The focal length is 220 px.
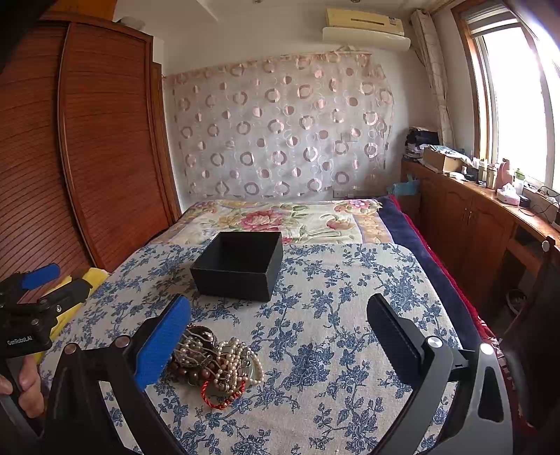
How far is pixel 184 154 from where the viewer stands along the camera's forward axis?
210.3 centimetres

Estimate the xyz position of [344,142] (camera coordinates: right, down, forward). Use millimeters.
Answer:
(640, -914, 1910)

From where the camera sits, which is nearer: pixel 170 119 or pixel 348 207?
pixel 348 207

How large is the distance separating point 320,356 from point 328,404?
0.212 feet

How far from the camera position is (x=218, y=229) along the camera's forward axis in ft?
4.121

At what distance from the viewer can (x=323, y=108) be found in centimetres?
177.3

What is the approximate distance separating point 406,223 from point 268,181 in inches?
57.92

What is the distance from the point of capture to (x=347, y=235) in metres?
1.060

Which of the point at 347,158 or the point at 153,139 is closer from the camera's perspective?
the point at 153,139

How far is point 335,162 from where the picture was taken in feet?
6.616

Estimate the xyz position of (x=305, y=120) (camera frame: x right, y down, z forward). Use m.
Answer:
(0.255, -1.111, 1.859)

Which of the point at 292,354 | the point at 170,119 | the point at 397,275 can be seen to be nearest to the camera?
the point at 292,354

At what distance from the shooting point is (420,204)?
1609mm

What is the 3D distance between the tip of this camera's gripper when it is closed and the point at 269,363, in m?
0.154

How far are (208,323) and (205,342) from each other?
0.194 ft

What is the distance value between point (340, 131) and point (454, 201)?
124.4 cm

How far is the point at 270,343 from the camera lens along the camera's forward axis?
0.838 ft

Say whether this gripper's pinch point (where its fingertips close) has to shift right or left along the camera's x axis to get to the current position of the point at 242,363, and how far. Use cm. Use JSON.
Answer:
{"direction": "left", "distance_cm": 4.3}

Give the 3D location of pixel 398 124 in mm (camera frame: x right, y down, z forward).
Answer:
(1208, -1129, 1729)

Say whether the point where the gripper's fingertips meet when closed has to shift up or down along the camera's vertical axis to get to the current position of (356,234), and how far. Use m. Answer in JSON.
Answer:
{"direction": "up", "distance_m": 0.044}

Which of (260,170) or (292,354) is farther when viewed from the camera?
(260,170)

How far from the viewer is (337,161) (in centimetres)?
201.2

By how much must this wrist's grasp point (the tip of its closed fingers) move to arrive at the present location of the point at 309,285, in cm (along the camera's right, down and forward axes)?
(5.0, 4.5, 22.1)

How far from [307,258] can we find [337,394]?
271 millimetres

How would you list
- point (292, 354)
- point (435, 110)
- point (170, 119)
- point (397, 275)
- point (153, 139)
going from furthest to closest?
point (170, 119) > point (435, 110) > point (153, 139) > point (397, 275) > point (292, 354)

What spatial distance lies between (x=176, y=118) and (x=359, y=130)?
6.302 ft

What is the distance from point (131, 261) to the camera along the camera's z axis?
46.0cm
